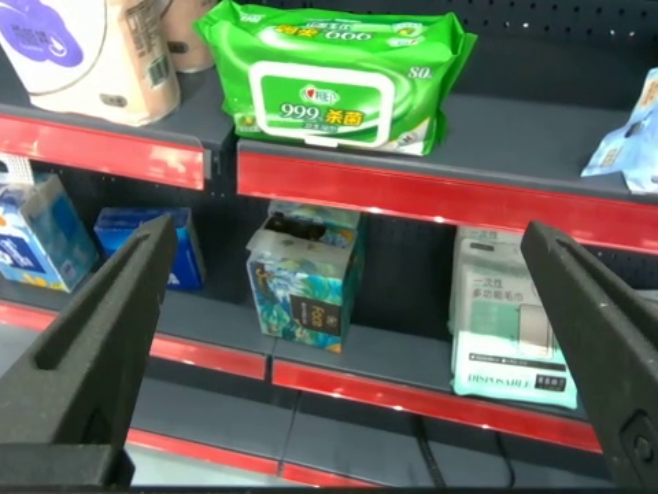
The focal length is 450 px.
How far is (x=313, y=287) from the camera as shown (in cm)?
59.1

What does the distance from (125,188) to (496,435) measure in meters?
0.890

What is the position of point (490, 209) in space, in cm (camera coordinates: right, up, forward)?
(14.1, 3.3, 39.6)

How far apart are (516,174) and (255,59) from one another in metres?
0.235

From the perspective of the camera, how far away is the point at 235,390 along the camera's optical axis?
39.17 inches

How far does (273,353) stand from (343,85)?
452 millimetres

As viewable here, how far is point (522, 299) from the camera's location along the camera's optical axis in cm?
66.9

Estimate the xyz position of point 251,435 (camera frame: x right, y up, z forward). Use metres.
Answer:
(-0.160, -0.396, 0.940)

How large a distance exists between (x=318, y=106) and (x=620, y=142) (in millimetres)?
248

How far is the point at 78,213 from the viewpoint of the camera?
0.759 m

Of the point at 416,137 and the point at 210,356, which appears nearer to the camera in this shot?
the point at 416,137

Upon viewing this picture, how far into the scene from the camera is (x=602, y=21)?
1.807ft

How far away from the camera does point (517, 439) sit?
3.080 ft

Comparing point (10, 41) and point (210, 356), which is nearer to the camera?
point (10, 41)

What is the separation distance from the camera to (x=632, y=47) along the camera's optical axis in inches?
22.04

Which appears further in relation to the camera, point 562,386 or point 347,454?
point 347,454

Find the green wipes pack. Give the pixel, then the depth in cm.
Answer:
(333,74), 34.7 cm

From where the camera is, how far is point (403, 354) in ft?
2.315
